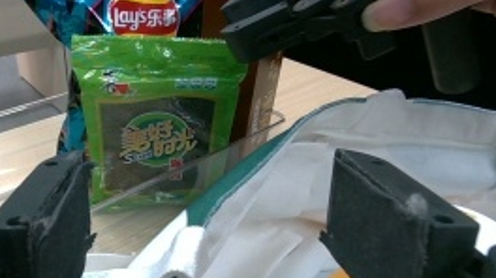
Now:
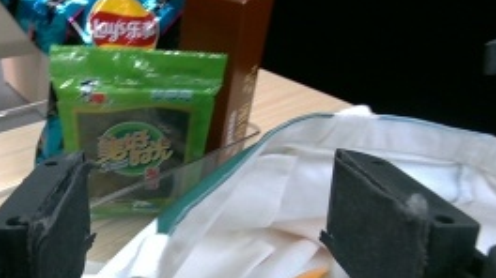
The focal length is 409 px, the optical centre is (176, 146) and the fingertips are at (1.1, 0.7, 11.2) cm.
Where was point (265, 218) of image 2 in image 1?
[294, 208]
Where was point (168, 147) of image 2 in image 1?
[191, 137]
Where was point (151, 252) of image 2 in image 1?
[187, 245]
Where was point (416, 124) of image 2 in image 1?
[451, 108]
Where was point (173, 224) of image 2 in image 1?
[208, 215]
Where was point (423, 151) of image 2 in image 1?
[460, 135]
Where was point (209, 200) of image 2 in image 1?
[243, 189]
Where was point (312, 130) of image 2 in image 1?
[344, 116]
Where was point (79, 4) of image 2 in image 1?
out of view
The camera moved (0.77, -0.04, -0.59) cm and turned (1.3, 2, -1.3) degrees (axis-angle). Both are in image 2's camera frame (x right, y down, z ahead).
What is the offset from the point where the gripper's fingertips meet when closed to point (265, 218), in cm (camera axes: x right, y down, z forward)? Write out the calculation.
Match in image 1: (294, 208)
Lens distortion: small
Corrected for the turn = (294, 208) rotated by (-1.3, -2, 1.3) degrees = (278, 219)
Parallax in x = 278 - 265 = 13 px
Pixels from centre = 278 - 176 = 102 px
Depth = (focal length * move right - pixels from centre * move ahead) / parallax = (409 * 0.77 - 102 * (-0.59)) / 13 = (314.93 - (-60.18)) / 13 = 375.11 / 13 = 28.9 cm
Right of the camera = (x - centre x) * depth / focal length = (265 - 176) * 28.9 / 409 = 6.3 cm
Down from the camera = (y - centre y) * depth / focal length = (218 - 146) * 28.9 / 409 = 5.1 cm
Offset = (right, down, depth) - fingertips = (6.3, 5.1, 28.9) - (1.1, 0.7, 11.2) = (5.2, 4.4, 17.7) cm
Between the fingers? no
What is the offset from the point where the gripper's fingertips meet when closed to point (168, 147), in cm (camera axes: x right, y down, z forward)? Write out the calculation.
Match in image 1: (191, 137)
Lens distortion: small
Corrected for the turn = (191, 137) rotated by (-1.3, -2, 1.3) degrees = (177, 146)
Parallax in x = 177 - 168 = 9 px, too small to triangulate
Estimated depth ≈ 30.7 cm
Right of the camera = (x - centre x) * depth / focal length = (168 - 176) * 30.7 / 409 = -0.6 cm
Down from the camera = (y - centre y) * depth / focal length = (147 - 146) * 30.7 / 409 = 0.1 cm
Offset = (right, down, depth) - fingertips = (-0.6, 0.1, 30.7) - (1.1, 0.7, 11.2) = (-1.7, -0.6, 19.5) cm
Between the fingers? no
